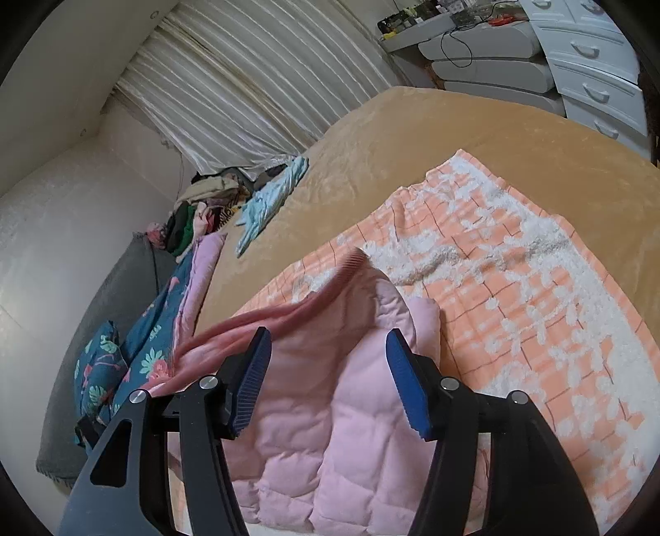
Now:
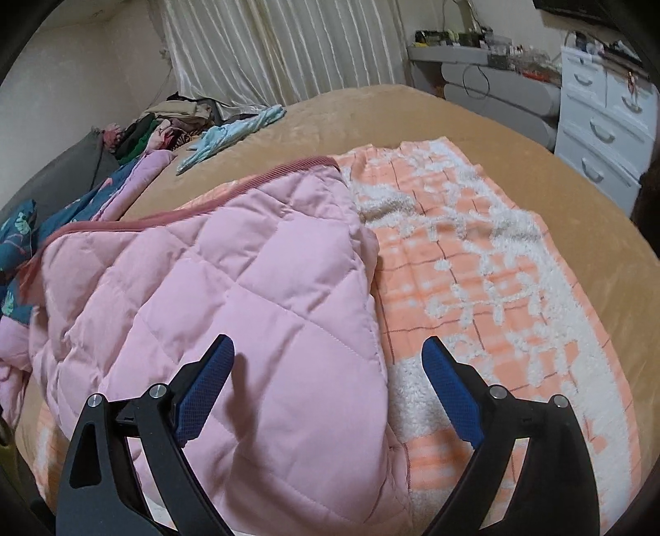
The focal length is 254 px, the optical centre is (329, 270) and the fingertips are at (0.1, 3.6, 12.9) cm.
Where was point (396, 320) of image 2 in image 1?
[464, 364]
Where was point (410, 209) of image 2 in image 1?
[455, 257]
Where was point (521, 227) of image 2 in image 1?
[550, 239]
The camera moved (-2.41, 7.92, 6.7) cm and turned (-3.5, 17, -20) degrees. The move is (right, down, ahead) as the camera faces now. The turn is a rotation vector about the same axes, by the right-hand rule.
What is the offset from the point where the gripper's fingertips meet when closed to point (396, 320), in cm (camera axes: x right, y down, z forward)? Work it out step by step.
In image 1: (464, 364)
Lens distortion: too large to triangulate
Depth by eye ≈ 21.1 cm
Right of the camera ≈ 5.8 cm
Down from the camera ≈ 4.3 cm
Offset = (right, down, depth) − fingertips = (5.8, 4.3, 21.1) − (0.1, 3.6, 12.9) = (5.7, 0.7, 8.2) cm
Would the fingertips close on that exact spot? no
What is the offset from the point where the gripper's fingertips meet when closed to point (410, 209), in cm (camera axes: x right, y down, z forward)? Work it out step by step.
In image 1: (455, 257)
Lens distortion: too large to triangulate
Depth by eye ≈ 29.3 cm
Right of the camera ≈ 9.9 cm
Down from the camera ≈ -7.4 cm
Offset = (right, down, depth) − fingertips = (9.9, -7.4, 29.3) − (0.1, 3.6, 12.9) = (9.8, -11.0, 16.4) cm
Would the fingertips close on that exact spot? no
